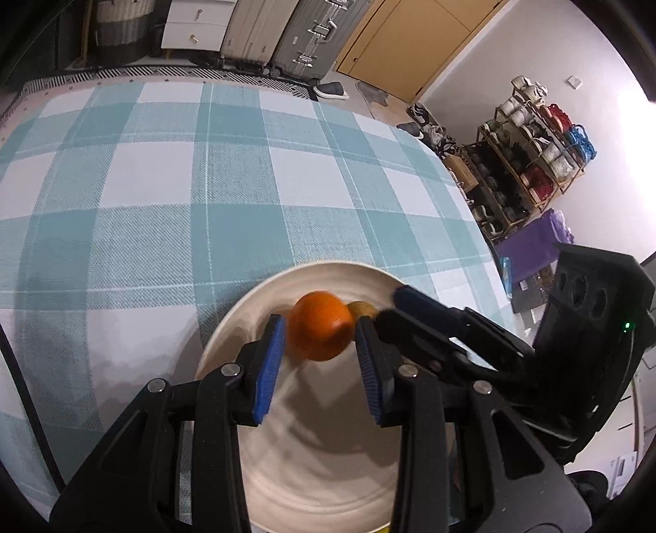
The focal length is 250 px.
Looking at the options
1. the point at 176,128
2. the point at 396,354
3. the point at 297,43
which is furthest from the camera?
the point at 297,43

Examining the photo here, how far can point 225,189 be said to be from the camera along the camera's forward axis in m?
0.209

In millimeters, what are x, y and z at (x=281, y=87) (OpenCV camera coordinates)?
(-266, -1116, 1377)

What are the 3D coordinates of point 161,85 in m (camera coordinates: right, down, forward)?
(-0.214, -0.229, 0.227)

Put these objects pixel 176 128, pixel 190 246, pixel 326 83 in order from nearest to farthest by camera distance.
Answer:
pixel 190 246 < pixel 176 128 < pixel 326 83

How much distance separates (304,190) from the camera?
0.253 m

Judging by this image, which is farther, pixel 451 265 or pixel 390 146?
pixel 390 146

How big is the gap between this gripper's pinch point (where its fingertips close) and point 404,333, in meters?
0.051

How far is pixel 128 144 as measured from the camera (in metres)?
0.177

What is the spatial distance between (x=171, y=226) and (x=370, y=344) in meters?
0.168

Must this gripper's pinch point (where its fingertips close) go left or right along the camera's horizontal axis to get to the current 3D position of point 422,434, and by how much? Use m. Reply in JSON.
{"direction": "right", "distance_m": 0.026}

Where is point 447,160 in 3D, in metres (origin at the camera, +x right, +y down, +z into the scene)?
(0.909, -0.695, 1.572)

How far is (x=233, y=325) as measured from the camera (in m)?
0.139

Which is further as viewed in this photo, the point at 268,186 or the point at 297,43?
the point at 297,43

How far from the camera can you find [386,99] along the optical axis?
231.5cm

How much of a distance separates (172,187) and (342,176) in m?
0.191

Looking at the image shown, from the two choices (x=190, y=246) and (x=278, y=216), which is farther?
(x=278, y=216)

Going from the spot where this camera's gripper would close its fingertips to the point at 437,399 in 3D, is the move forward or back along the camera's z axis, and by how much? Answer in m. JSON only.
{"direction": "back", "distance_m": 0.070}

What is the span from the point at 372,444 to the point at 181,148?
320 millimetres

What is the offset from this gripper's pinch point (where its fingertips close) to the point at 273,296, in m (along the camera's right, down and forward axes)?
(-0.032, -0.009, 0.033)

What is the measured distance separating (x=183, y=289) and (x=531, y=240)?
180.7cm

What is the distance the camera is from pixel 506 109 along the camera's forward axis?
1.209 metres

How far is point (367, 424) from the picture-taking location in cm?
17.0

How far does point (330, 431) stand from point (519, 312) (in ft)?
6.447

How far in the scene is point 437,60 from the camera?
2.029 meters

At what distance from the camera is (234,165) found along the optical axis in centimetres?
22.5

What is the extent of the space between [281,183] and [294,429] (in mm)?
217
